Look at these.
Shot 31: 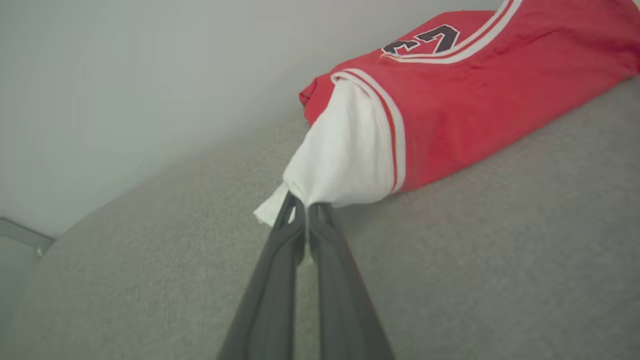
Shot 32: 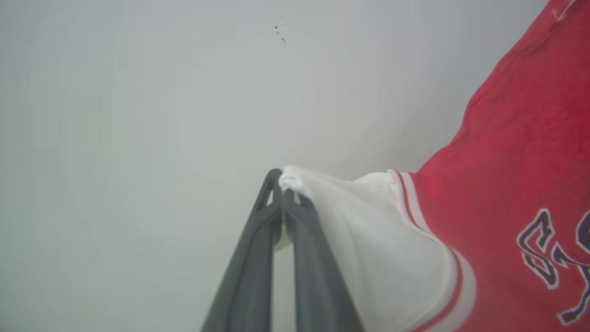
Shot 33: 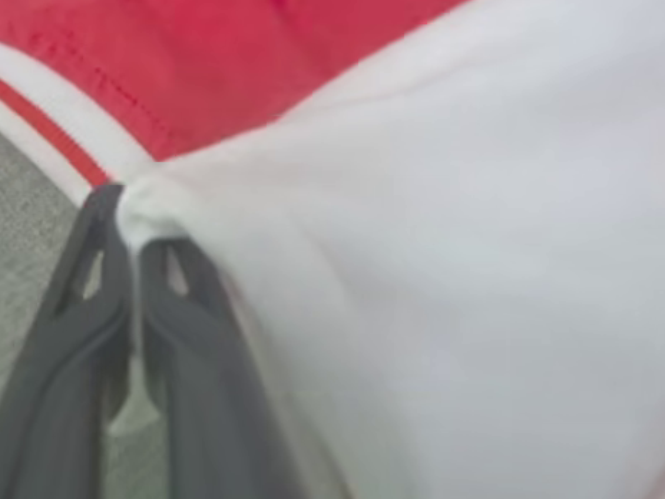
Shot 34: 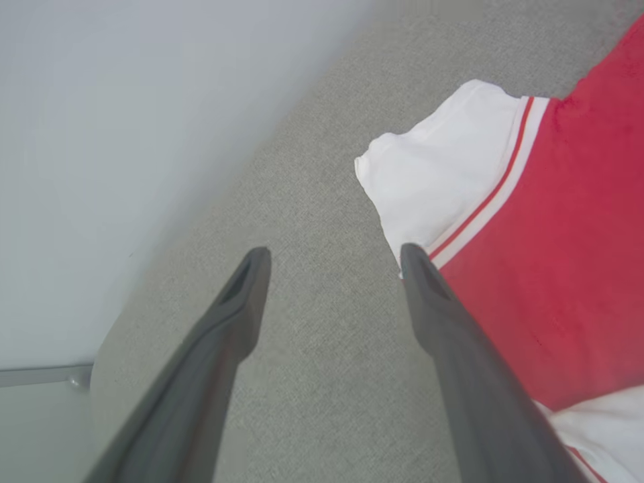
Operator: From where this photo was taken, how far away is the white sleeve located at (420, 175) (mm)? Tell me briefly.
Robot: 258 millimeters or so.
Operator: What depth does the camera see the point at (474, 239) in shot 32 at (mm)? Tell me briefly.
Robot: Looks like 180 millimeters.
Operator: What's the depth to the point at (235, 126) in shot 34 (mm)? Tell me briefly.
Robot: About 496 millimeters from the camera.
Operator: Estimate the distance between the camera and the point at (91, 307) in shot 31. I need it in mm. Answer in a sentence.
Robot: That's 201 millimeters.
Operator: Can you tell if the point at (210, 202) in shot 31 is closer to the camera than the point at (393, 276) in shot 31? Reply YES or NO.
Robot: NO
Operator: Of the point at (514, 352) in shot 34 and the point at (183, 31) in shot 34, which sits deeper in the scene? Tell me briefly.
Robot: Probably the point at (183, 31) in shot 34.
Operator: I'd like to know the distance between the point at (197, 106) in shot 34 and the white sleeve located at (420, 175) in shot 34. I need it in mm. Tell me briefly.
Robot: 336 millimeters
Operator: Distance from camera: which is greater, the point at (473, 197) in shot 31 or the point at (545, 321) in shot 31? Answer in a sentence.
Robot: It would be the point at (473, 197) in shot 31.
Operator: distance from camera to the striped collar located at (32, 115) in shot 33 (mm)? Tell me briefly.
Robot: Looks like 136 millimeters.
